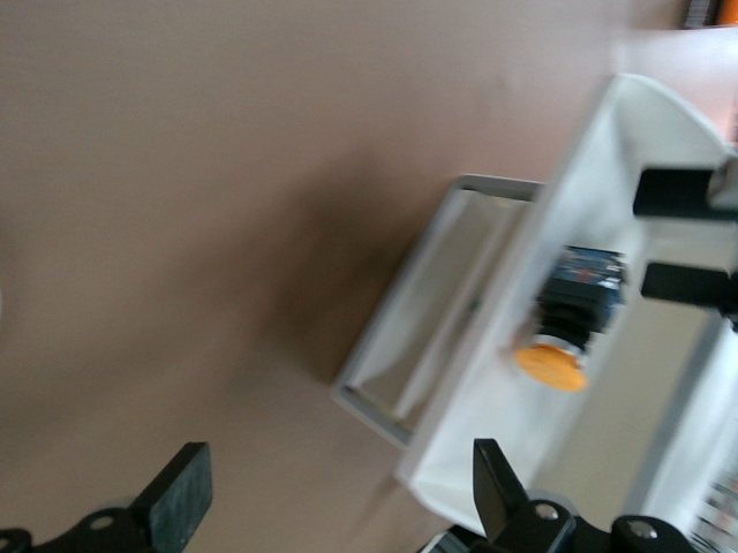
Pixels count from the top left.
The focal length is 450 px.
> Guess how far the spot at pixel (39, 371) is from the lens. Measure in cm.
Approximately 29.2 centimetres.
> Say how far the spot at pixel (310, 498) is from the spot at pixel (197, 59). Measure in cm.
Best guess: 45.0 centimetres.
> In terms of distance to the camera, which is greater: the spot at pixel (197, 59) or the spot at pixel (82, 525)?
Probably the spot at pixel (197, 59).
